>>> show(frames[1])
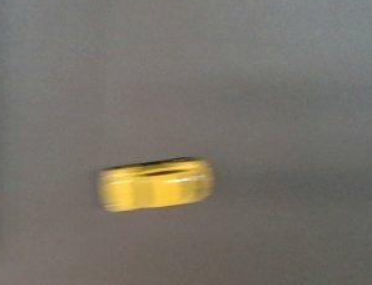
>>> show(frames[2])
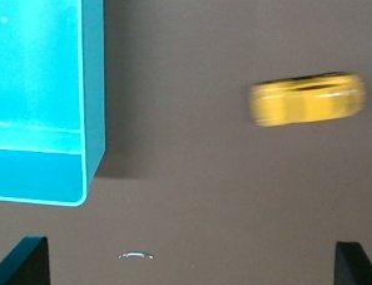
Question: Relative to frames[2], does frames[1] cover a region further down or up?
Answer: up

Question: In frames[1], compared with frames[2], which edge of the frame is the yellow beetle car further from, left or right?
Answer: right

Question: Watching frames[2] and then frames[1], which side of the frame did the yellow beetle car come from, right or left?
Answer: right

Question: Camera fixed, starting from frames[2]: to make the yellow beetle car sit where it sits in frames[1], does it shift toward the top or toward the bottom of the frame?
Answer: toward the bottom

